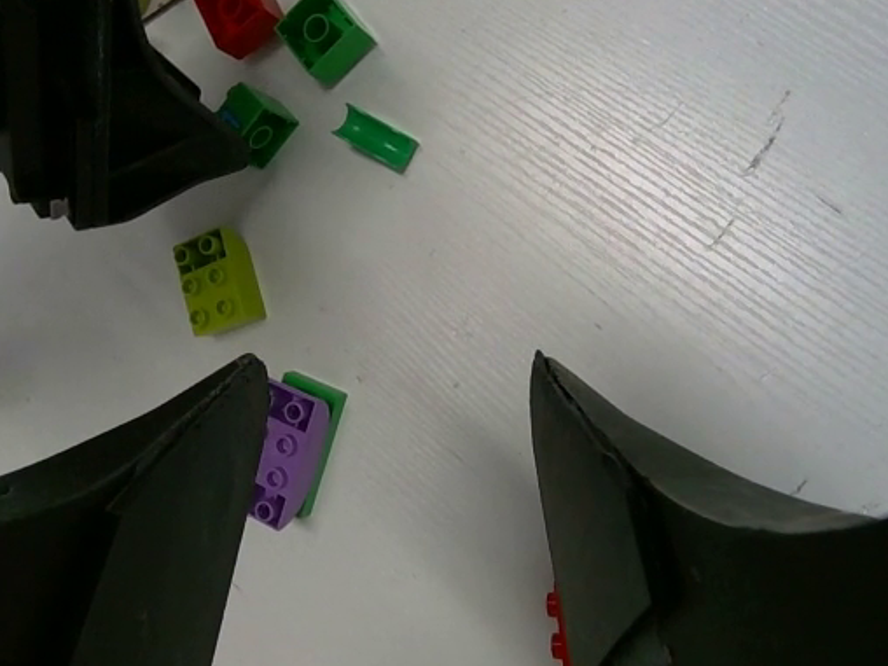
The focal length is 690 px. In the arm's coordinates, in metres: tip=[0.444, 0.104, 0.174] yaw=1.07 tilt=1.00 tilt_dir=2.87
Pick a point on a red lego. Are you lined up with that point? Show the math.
Red lego: at (238, 6)
Where the gripper would land if it went straight down: (535, 359)
Offset right in the image ~ -0.144 m
Offset up in the image ~ 0.173 m
Image right, in the arm's axes = (cos(yaw), sin(yaw)) = (cos(1.07), sin(1.07)) = (0.480, 0.877)
Image up, in the arm's axes = (-sin(yaw), cos(yaw)) = (-0.877, 0.480)
Move = offset right * image right + offset up * image up = -0.144 * (0.480, 0.877) + 0.173 * (-0.877, 0.480) = (-0.221, -0.043) m
New position = tip + move = (0.444, 0.104) + (-0.221, -0.043) = (0.223, 0.061) m
Distance to move = sqrt((-0.221)**2 + (-0.043)**2) = 0.225 m
Lined up (within 0.02 m)? 0.225 >= 0.02, so no
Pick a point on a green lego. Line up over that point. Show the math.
Green lego: at (222, 294)
Where the gripper would land if it went straight down: (535, 359)
Offset right in the image ~ -0.149 m
Offset up in the image ~ 0.029 m
Image right, in the arm's axes = (cos(yaw), sin(yaw)) = (cos(1.07), sin(1.07)) = (0.480, 0.877)
Image up, in the arm's axes = (-sin(yaw), cos(yaw)) = (-0.877, 0.480)
Move = offset right * image right + offset up * image up = -0.149 * (0.480, 0.877) + 0.029 * (-0.877, 0.480) = (-0.097, -0.117) m
New position = tip + move = (0.444, 0.104) + (-0.097, -0.117) = (0.347, -0.013) m
Distance to move = sqrt((-0.097)**2 + (-0.117)**2) = 0.152 m
Lined up to begin with (within 0.02 m)? 0.152 >= 0.02, so no
